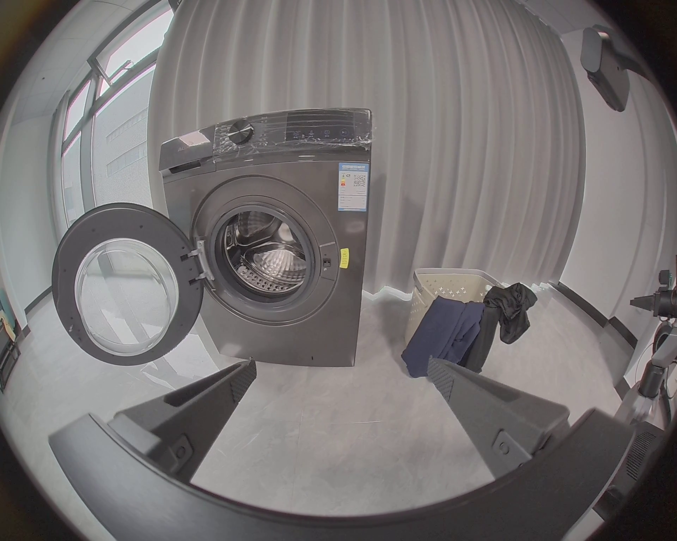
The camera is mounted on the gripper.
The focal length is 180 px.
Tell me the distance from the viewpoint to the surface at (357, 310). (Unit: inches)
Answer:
roughly 21.6 inches
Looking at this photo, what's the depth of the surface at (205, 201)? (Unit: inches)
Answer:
roughly 16.2 inches
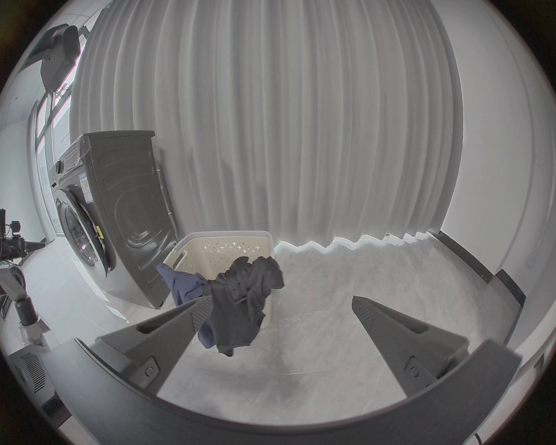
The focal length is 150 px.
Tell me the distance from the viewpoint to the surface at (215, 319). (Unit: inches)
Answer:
roughly 15.7 inches
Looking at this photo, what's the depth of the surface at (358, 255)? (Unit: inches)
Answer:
roughly 38.0 inches
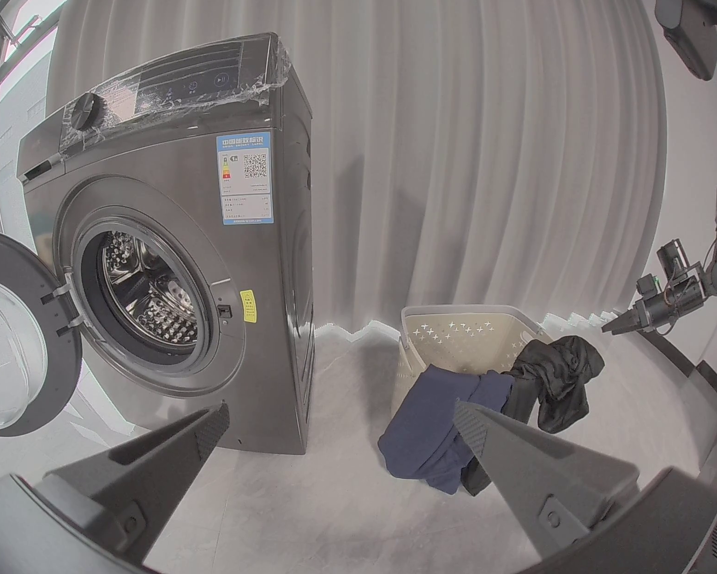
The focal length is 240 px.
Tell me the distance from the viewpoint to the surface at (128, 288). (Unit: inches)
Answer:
roughly 19.3 inches
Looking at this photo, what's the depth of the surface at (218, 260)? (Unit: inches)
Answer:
roughly 11.7 inches
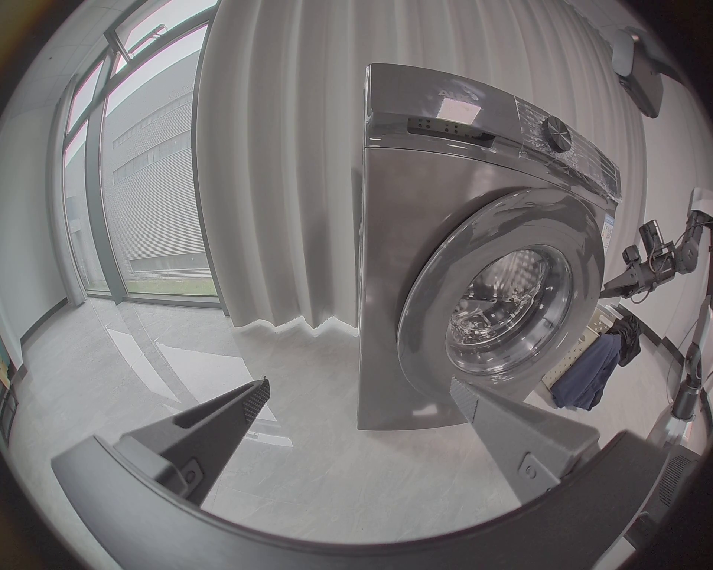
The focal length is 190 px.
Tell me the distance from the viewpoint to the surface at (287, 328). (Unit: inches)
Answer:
roughly 39.7 inches
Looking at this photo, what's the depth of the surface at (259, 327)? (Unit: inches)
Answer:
roughly 39.4 inches
